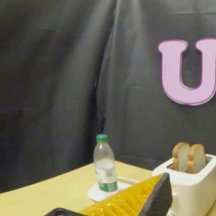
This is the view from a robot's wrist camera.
> Distance from point (124, 157) to the green cap at (102, 138) in mm? Number only.
462
> From the camera's point of view, is the green cap at (102, 138) or the white toaster at (191, 191) farther away?
green cap
> Does point (124, 157) sit beyond the 2000 mm mark from the camera? Return a boolean.
false
> Camera-to-point (180, 130) range in mm? Number only.
799
